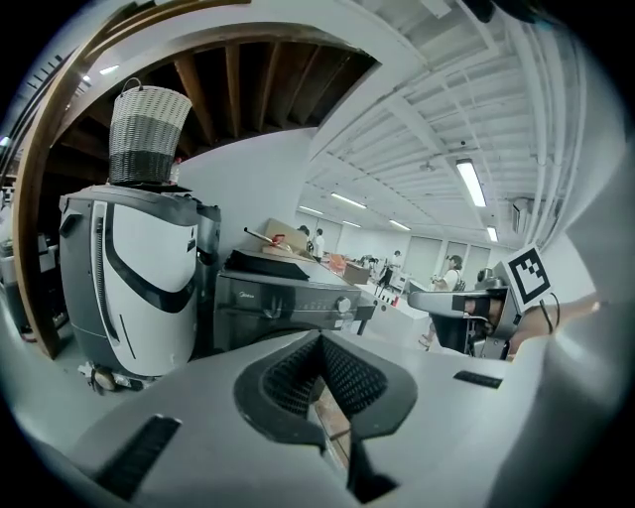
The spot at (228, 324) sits 46 centimeters from the camera.
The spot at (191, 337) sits 66 centimeters from the camera.
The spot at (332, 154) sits 250 centimeters from the camera.
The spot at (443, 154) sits 129 centimeters from the camera.
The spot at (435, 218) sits 399 centimeters from the camera.
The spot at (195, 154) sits 119 centimeters from the camera.
